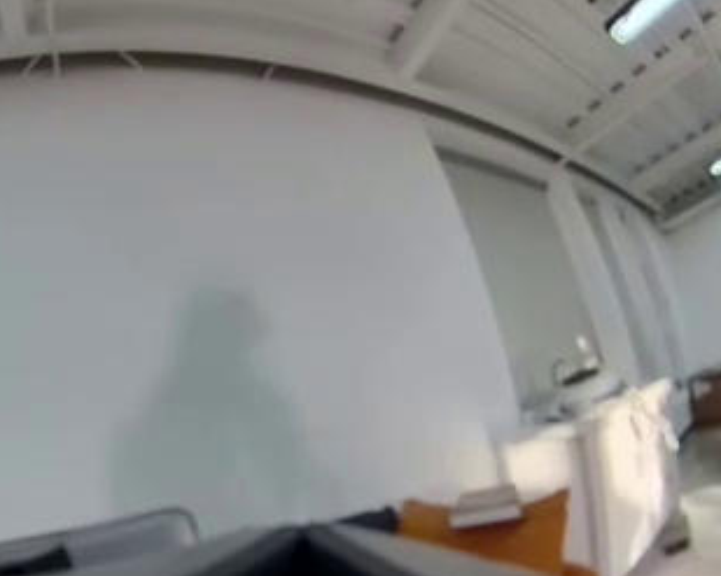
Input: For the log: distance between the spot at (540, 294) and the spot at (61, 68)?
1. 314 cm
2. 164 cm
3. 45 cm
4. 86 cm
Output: 1. 314 cm
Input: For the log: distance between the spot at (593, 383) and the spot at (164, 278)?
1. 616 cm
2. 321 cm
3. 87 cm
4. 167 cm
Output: 4. 167 cm
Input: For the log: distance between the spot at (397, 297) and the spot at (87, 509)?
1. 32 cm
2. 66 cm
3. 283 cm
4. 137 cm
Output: 4. 137 cm
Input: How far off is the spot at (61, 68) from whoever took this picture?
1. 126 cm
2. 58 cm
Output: 1. 126 cm
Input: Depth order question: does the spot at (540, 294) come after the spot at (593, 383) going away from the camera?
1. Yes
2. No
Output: 1. Yes
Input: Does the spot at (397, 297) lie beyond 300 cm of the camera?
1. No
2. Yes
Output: 1. No
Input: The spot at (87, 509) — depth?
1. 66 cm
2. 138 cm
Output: 1. 66 cm
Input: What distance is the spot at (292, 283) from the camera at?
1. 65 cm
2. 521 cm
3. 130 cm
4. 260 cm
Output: 3. 130 cm
